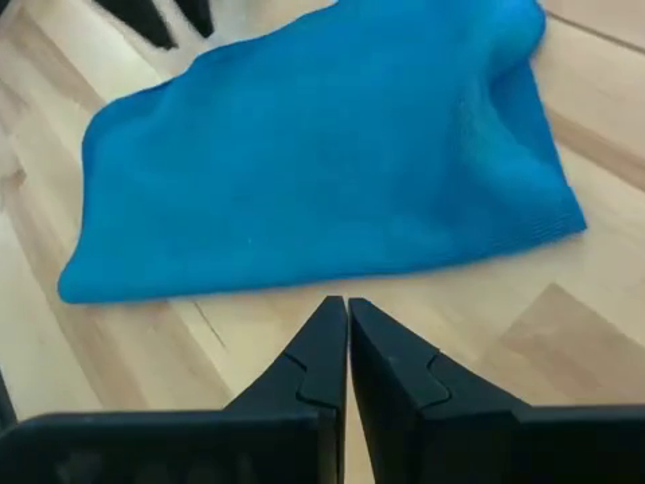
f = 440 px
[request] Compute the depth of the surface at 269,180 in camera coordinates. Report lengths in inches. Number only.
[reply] 9.2
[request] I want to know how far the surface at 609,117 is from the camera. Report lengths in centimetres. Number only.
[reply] 16.8
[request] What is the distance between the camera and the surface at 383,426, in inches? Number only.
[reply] 3.1
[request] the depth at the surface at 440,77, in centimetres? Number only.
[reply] 20.0
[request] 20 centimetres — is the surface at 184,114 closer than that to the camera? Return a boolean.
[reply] False
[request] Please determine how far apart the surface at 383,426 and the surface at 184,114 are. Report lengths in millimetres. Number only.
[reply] 244
